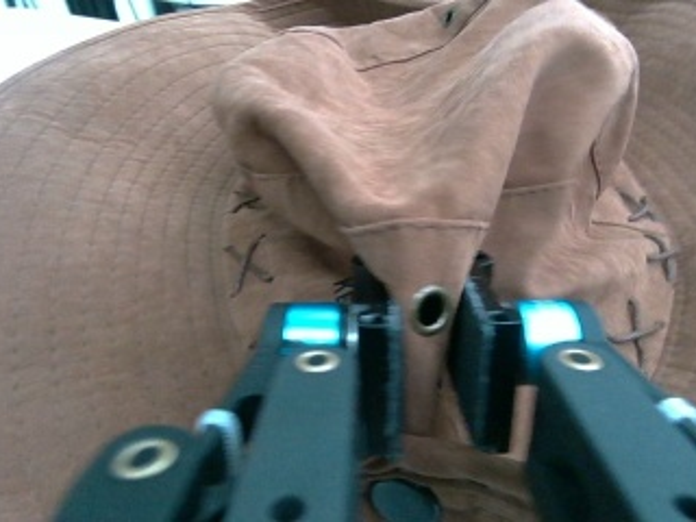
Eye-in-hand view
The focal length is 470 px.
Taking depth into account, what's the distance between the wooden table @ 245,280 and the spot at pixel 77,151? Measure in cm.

No wooden table in view

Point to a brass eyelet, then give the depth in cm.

431,305, 9.1 centimetres

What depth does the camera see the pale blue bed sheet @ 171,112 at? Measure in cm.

Not found

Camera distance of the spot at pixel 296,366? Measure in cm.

6.9 centimetres

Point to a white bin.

Not in the image

